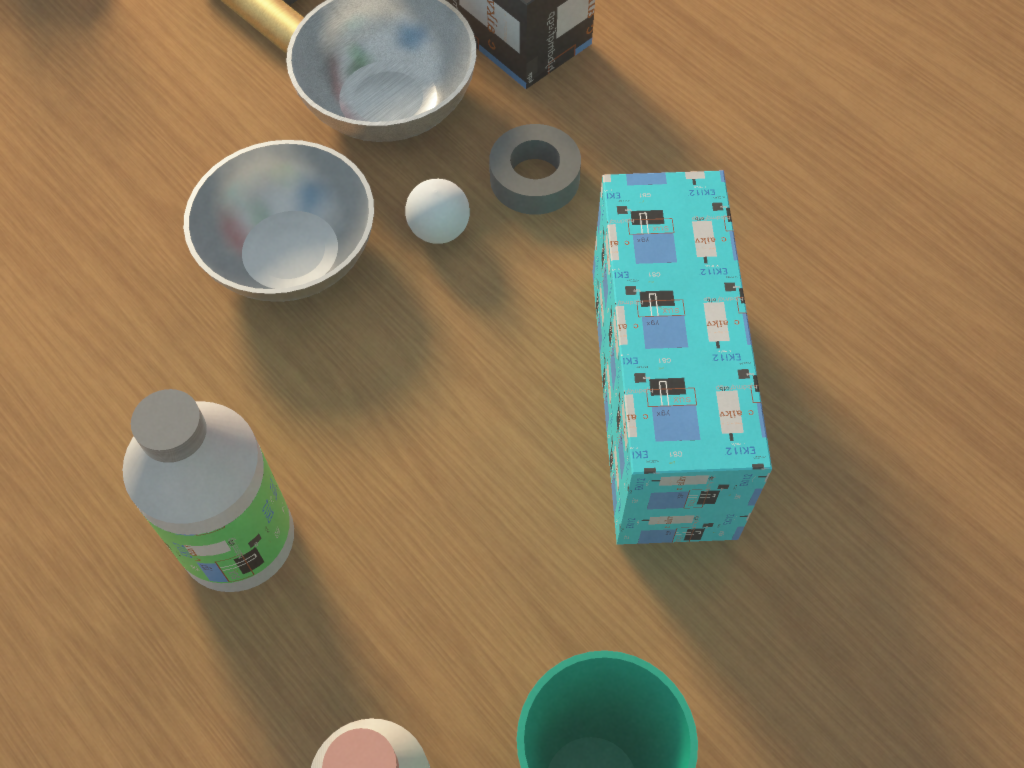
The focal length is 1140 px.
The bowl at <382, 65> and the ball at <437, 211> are 15.8 cm apart.
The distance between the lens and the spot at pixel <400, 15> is 77.7 cm.
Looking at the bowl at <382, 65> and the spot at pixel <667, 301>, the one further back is the bowl at <382, 65>.
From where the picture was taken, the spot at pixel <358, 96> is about 77.3 cm away.
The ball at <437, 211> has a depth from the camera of 68.8 cm.
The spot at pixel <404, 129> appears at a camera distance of 71.5 cm.
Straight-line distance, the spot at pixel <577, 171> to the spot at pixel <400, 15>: 17.4 cm.
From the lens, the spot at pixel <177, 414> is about 50.2 cm away.
